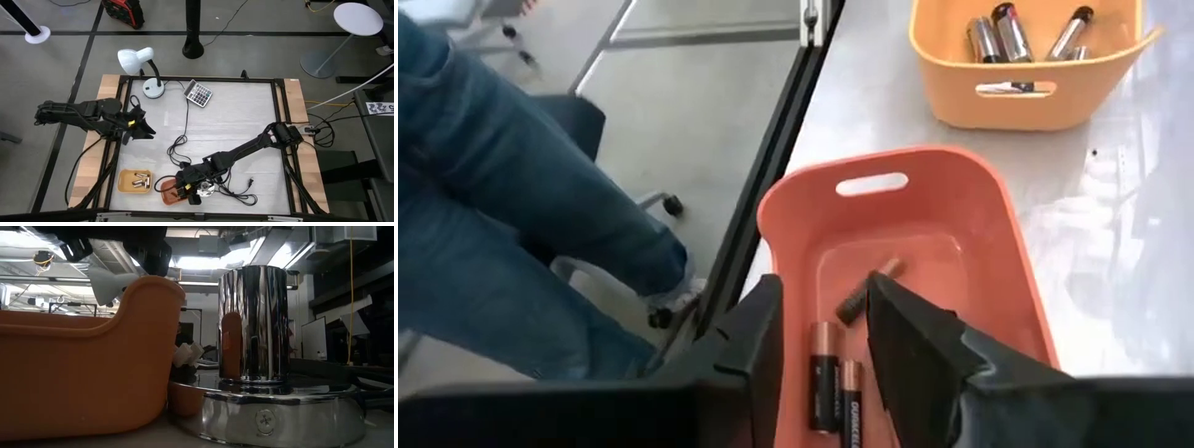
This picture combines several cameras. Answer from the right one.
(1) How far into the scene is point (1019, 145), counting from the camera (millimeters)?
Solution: about 234 millimeters
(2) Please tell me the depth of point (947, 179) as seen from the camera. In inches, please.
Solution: about 7.2 inches
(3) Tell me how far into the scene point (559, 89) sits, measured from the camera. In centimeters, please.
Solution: about 174.5 centimeters
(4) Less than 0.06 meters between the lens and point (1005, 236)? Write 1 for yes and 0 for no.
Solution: 0
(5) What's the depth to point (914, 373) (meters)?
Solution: about 0.080 meters
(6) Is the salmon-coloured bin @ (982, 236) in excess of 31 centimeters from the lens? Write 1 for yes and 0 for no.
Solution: 0
